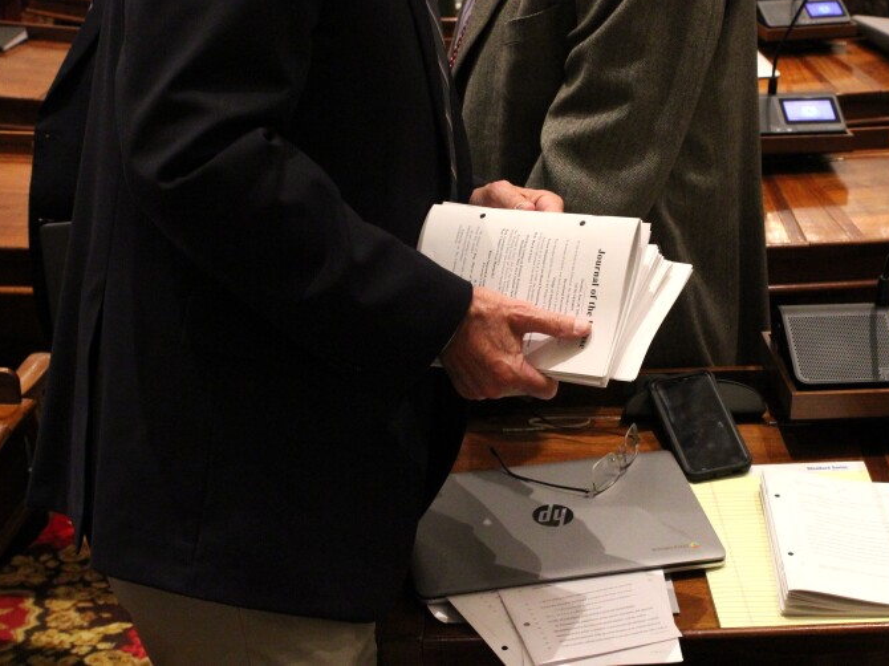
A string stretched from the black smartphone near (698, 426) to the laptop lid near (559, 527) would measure 24 centimetres.
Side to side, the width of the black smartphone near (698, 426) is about 7 centimetres.
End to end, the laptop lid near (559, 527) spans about 28 centimetres.
